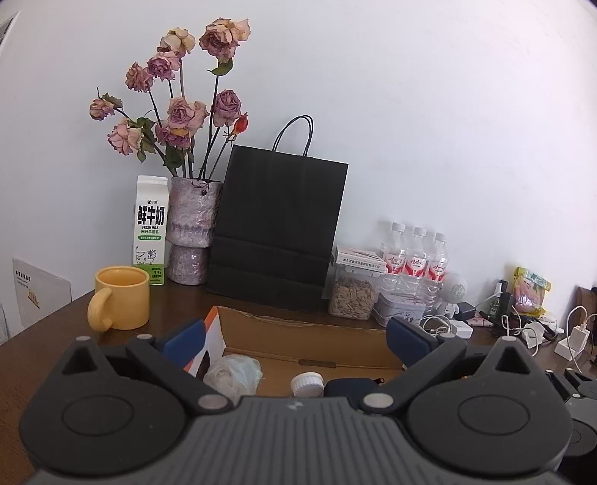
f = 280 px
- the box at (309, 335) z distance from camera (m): 0.39
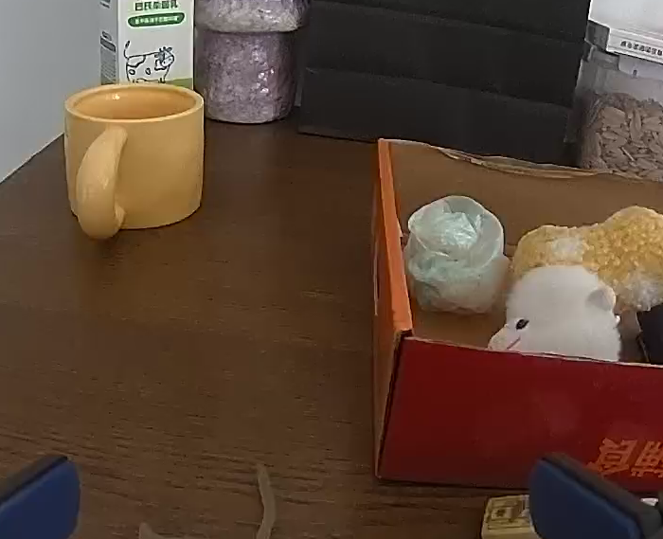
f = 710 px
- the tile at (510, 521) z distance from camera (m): 0.25
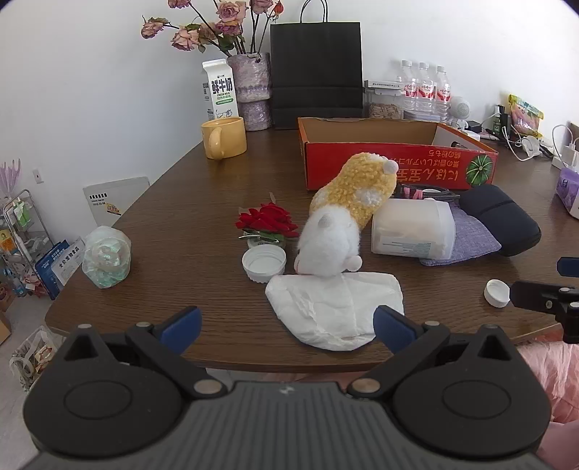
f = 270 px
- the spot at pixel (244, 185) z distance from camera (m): 0.43
